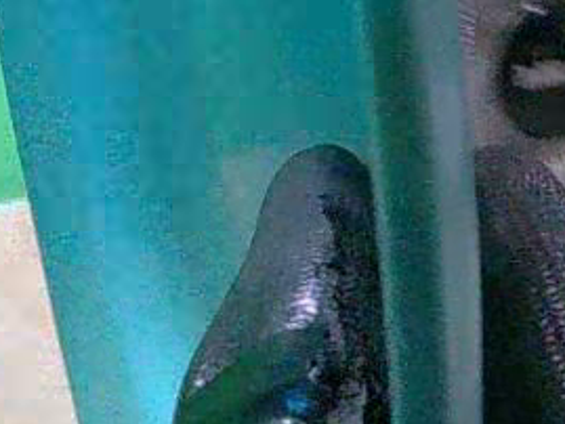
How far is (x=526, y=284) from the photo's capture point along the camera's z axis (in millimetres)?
67

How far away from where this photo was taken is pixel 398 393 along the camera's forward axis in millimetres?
59

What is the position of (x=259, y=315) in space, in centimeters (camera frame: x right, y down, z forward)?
(-0.2, 0.8, 6.6)

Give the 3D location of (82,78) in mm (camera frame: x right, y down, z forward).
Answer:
(-47, -31, 201)

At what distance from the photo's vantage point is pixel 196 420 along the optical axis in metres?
0.063

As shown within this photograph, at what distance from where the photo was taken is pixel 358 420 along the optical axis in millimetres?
62

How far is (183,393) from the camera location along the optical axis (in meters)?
0.068

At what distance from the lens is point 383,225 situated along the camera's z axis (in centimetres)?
5.7

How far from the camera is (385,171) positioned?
2.20 inches

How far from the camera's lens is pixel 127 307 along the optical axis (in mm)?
210

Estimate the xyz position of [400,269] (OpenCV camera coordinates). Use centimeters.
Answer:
(0.8, 0.4, 5.7)

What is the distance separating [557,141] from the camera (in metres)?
0.501
